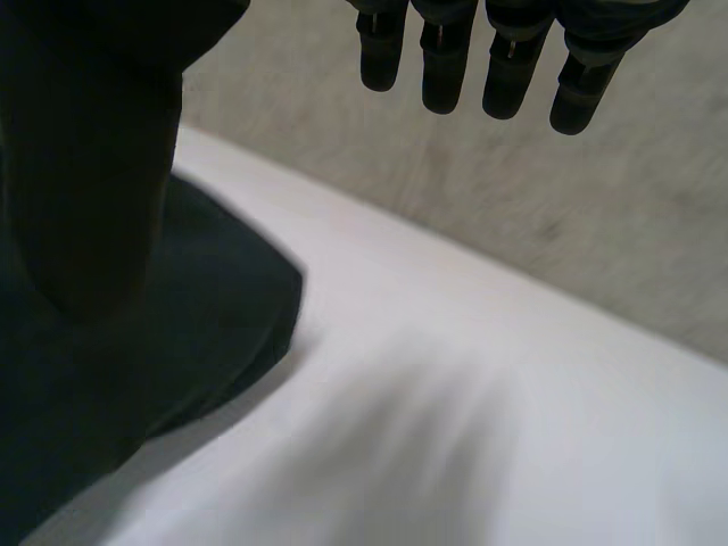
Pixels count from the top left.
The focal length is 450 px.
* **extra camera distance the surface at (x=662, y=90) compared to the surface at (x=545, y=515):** 257 mm.
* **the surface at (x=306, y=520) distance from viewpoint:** 195 mm.
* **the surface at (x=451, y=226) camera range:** 646 mm.
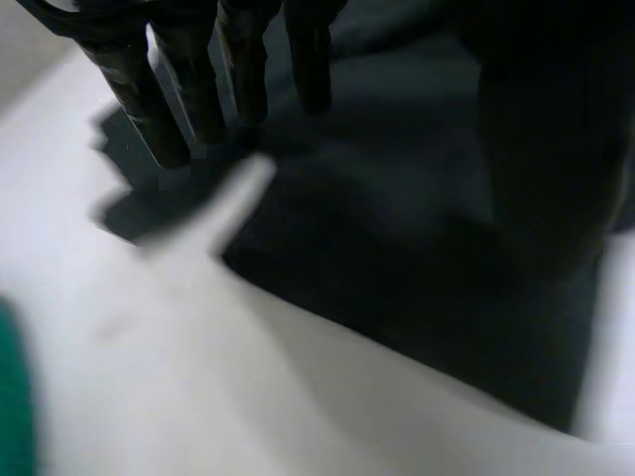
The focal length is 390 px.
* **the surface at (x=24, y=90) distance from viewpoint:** 615 mm.
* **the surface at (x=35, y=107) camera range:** 574 mm.
